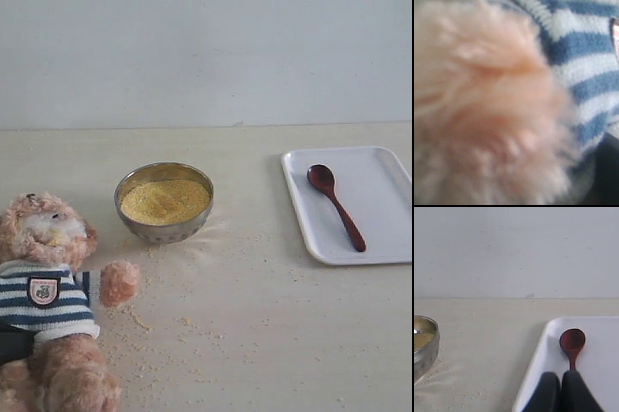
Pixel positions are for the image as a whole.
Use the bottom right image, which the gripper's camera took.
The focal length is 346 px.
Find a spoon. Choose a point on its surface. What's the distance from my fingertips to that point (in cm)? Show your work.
Where the fingertips would meet: at (560, 395), depth ≈ 12.0 cm
Spoon: at (572, 341), depth ≈ 53.6 cm
Forward = object depth − fingertip depth = 53.6 − 12.0 = 41.6 cm
Right of the fingertips ≈ 1.7 cm
Down from the fingertips ≈ 2.7 cm
Total distance = √(forward² + right² + down²) = √(41.6² + 1.7² + 2.7²) = 41.7 cm
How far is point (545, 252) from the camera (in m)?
0.670
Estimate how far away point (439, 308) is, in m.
0.722
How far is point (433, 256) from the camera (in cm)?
71.9
